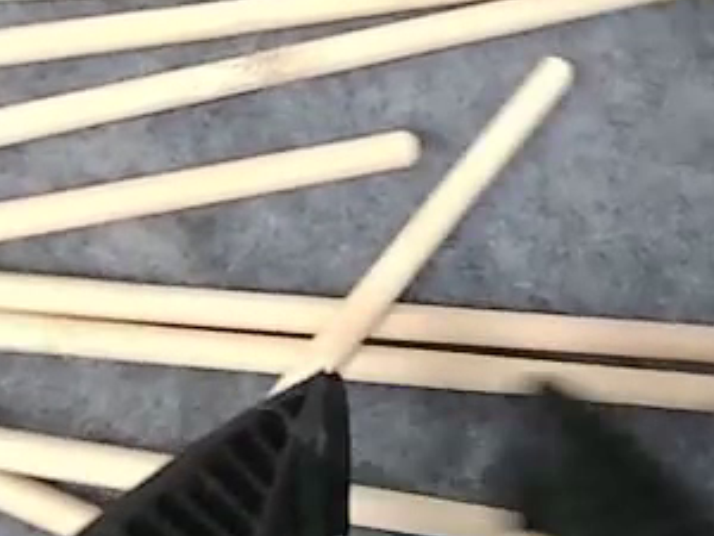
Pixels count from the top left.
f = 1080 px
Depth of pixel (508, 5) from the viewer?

roughly 17.5 cm

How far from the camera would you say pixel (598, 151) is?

roughly 17.5 cm

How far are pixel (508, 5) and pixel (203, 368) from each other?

roughly 7.6 cm

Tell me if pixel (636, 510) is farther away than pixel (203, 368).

no

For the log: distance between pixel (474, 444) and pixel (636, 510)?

roughly 6.3 cm

